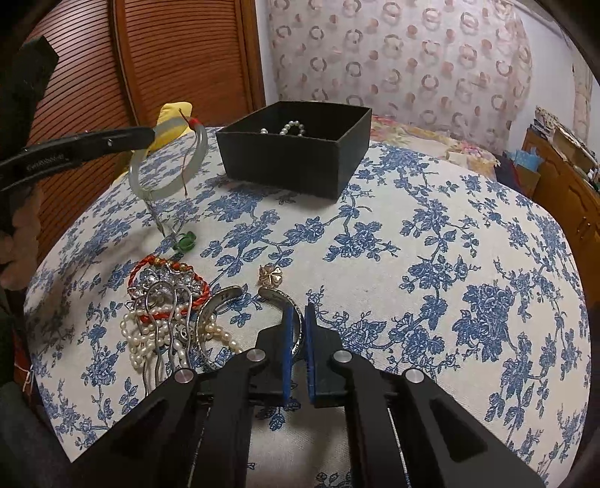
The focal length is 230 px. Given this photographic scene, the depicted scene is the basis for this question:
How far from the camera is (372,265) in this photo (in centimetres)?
15.3

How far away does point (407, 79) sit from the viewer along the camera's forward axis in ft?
4.33

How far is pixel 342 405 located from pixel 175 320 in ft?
0.37

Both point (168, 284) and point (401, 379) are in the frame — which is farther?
point (168, 284)

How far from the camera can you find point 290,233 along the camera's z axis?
0.586ft

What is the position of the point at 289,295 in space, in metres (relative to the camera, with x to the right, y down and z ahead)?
(-0.006, 0.026, 0.144)

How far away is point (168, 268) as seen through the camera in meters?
0.15

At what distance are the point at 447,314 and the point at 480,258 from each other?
0.220 ft

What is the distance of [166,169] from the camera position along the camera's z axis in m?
0.29

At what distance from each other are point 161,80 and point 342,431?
3.599 feet

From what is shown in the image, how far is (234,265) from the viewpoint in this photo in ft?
0.53

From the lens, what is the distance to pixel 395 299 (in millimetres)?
134

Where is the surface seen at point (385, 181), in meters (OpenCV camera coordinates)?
(0.089, -0.074, 0.218)

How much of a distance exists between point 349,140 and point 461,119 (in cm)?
200.9

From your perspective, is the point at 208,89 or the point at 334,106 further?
the point at 208,89

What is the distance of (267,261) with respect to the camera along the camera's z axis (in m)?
0.16

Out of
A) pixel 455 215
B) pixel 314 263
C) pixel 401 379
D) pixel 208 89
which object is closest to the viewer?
pixel 401 379
